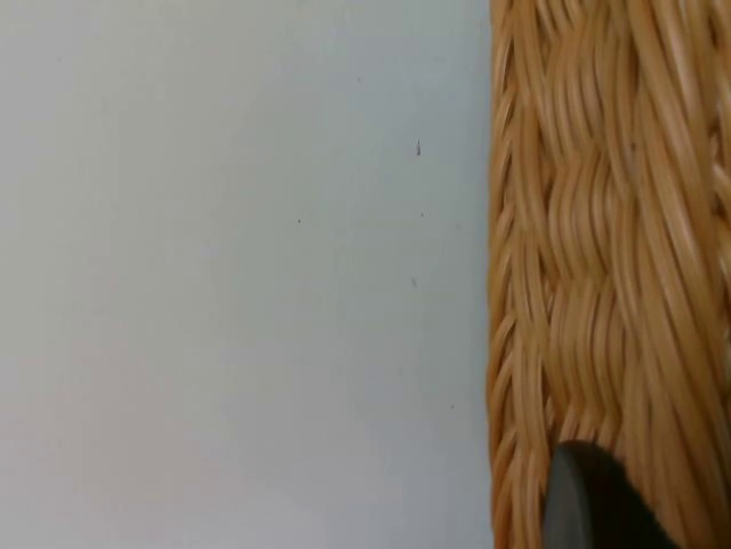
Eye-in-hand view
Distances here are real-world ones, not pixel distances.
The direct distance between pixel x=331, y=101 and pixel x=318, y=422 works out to 13 cm.
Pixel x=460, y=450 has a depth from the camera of 30 cm.
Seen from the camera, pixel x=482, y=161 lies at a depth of 33 cm.
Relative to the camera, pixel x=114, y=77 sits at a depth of 24 cm.
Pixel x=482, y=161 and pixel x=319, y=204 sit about 9 cm from each other.
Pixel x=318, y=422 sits 27 cm from the camera.
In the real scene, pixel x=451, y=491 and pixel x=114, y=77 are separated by 21 cm, point to point.
